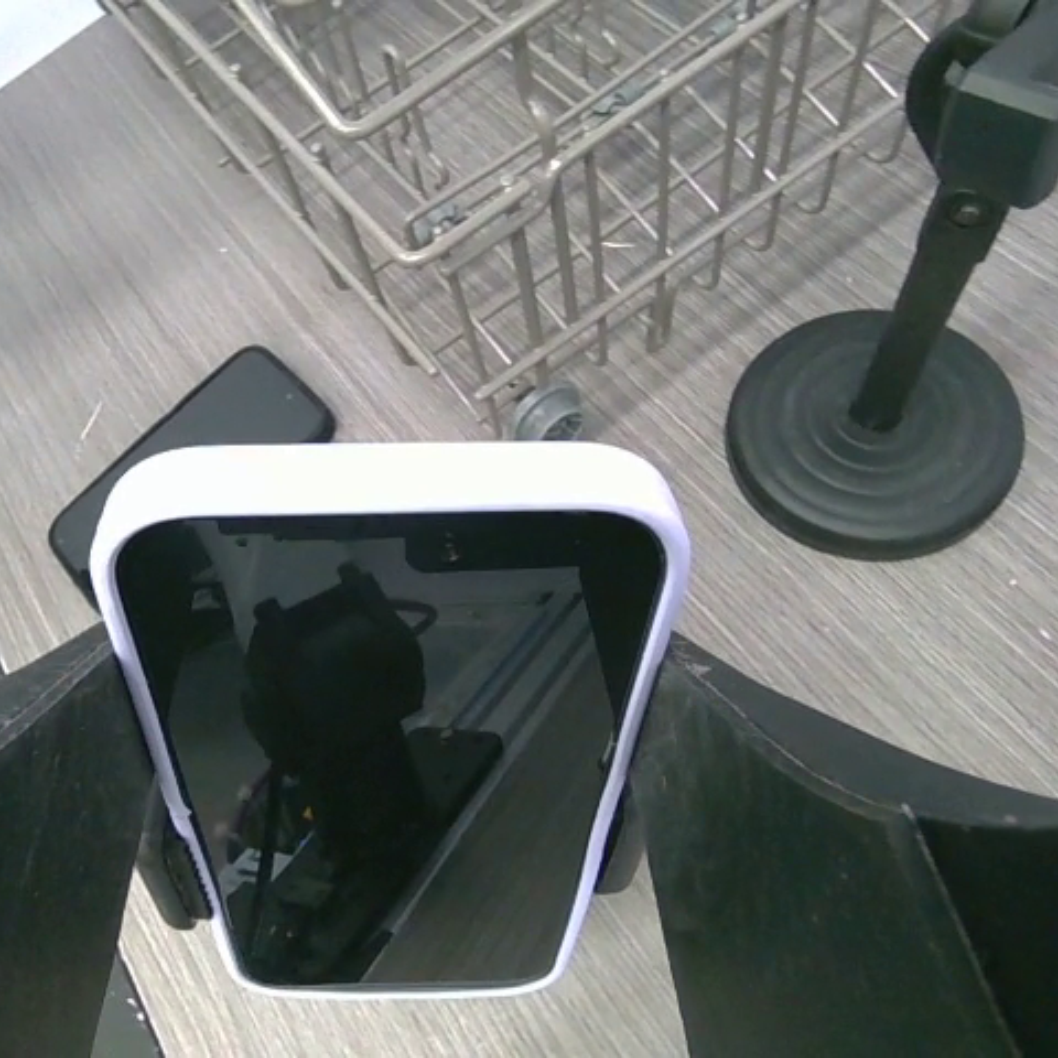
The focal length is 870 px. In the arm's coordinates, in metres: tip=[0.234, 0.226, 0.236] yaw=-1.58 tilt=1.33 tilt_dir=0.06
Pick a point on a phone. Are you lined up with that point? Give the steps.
Phone: pixel (391, 706)
Going straight down, the gripper lands at: (392, 632)
Gap right in the picture ~ 0.004 m
Gap up in the picture ~ -0.018 m
Picture right, in the arm's axes = (cos(yaw), sin(yaw)) = (cos(-1.58), sin(-1.58)) = (-0.009, -1.000)
Picture up, in the arm's axes = (-sin(yaw), cos(yaw)) = (1.000, -0.009)
Move = gap right * picture right + gap up * picture up = 0.004 * (-0.009, -1.000) + (-0.018) * (1.000, -0.009) = (-0.018, -0.004) m
Goal = tip + move = (0.234, 0.226) + (-0.018, -0.004) = (0.216, 0.222) m
Length of the move = sqrt((-0.018)**2 + (-0.004)**2) = 0.018 m
Lined up (within 0.02 m)? 0.018 < 0.02, so yes
